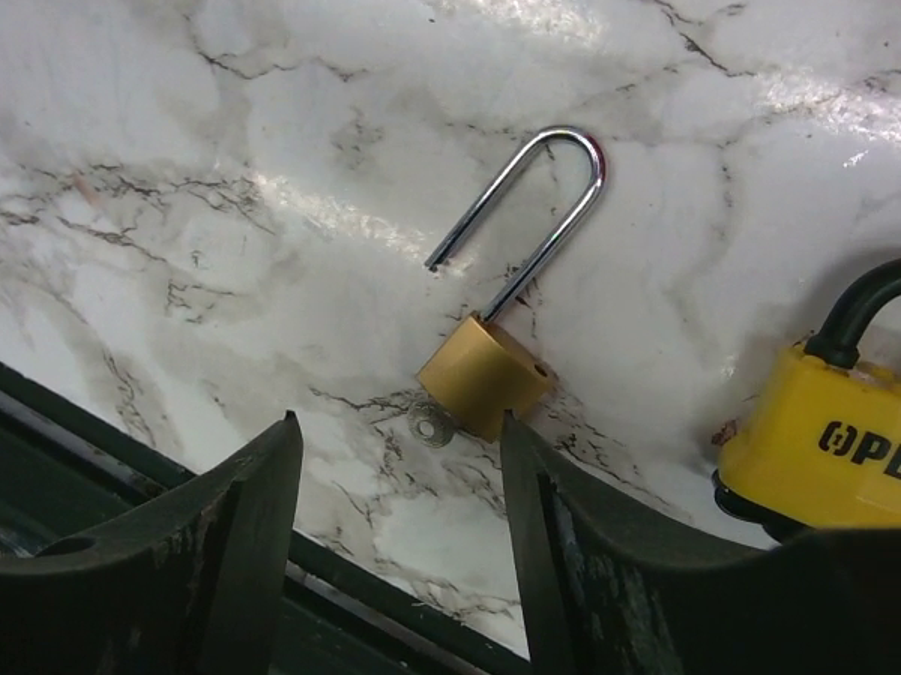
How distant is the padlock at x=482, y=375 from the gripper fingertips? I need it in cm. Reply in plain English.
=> Straight-line range from the fingertips to the padlock at x=482, y=375: 3.0 centimetres.
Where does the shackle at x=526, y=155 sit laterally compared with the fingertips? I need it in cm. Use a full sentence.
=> The side-to-side move that centers the gripper on the shackle at x=526, y=155 is 3.3 centimetres to the right.
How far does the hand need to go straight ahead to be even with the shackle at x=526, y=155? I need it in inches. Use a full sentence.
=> Along the gripper's pointing direction, the shackle at x=526, y=155 lies ahead of the fingertips by 2.2 inches.
